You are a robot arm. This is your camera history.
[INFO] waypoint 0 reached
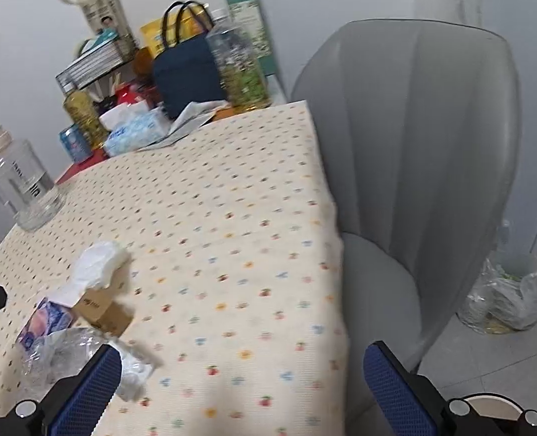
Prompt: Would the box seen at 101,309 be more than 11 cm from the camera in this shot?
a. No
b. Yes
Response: b. Yes

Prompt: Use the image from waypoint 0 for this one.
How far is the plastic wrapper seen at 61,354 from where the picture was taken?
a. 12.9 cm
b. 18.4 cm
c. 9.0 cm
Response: b. 18.4 cm

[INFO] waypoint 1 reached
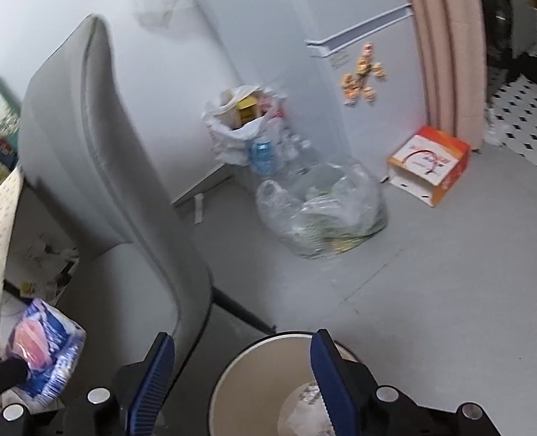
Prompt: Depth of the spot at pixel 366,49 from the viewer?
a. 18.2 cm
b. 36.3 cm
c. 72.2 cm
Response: c. 72.2 cm

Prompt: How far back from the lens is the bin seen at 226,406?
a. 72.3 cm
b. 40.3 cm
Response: b. 40.3 cm

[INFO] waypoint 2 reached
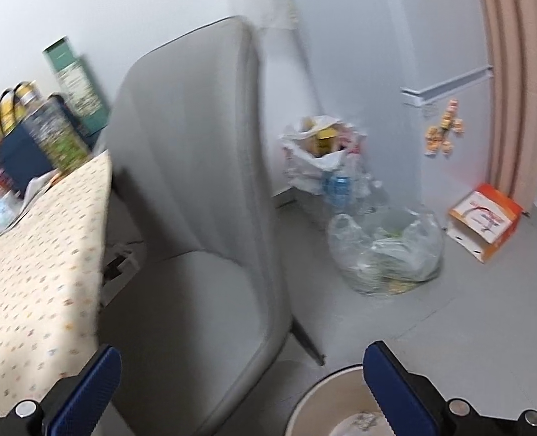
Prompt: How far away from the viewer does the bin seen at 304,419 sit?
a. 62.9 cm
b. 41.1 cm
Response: b. 41.1 cm

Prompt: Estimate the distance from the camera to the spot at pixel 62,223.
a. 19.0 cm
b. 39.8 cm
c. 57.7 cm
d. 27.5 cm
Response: b. 39.8 cm

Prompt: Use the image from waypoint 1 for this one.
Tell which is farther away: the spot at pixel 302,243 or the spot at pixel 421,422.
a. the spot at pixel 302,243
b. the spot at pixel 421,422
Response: a. the spot at pixel 302,243

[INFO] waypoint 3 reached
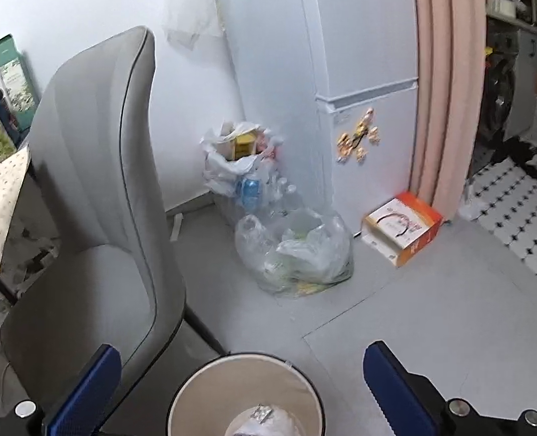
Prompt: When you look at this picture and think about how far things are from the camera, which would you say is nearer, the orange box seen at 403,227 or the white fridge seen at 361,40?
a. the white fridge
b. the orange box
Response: a. the white fridge

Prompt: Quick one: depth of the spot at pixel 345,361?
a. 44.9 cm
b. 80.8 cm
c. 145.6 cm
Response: b. 80.8 cm

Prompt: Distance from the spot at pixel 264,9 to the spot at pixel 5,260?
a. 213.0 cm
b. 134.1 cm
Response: b. 134.1 cm

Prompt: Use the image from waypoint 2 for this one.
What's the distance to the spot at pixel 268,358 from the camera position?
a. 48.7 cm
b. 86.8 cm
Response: a. 48.7 cm

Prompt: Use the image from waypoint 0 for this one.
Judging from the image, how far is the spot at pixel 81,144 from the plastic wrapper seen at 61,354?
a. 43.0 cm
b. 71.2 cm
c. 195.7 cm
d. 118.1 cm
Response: b. 71.2 cm

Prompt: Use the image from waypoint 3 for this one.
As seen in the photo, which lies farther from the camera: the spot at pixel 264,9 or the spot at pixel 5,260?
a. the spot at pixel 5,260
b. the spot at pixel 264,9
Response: a. the spot at pixel 5,260

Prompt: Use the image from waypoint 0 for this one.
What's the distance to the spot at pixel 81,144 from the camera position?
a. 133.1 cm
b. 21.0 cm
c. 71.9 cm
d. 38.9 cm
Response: c. 71.9 cm

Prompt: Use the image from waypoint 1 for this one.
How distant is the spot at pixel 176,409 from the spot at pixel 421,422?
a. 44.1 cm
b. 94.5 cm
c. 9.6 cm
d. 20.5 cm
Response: b. 94.5 cm

